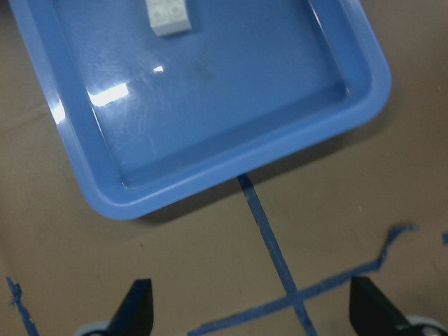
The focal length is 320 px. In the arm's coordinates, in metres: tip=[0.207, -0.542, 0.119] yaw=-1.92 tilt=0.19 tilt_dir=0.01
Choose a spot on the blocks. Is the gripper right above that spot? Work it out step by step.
Blocks: pixel (168, 13)
Going straight down, the gripper lands at: (250, 246)
Gap right in the image ≈ -0.066 m
Gap up in the image ≈ 0.201 m
Image right, in the arm's axes = (cos(yaw), sin(yaw)) = (cos(-1.92), sin(-1.92)) = (-0.342, -0.940)
Image up, in the arm's axes = (-sin(yaw), cos(yaw)) = (0.940, -0.342)
Move = gap right × image right + gap up × image up = -0.066 × (-0.342, -0.940) + 0.201 × (0.940, -0.342) = (0.212, -0.007) m
New position = tip + move = (0.207, -0.542) + (0.212, -0.007) = (0.419, -0.549) m
Distance to move = √(0.212² + (-0.007)²) = 0.212 m
Lined up (within 0.02 m)? 0.212 ≥ 0.02, so no
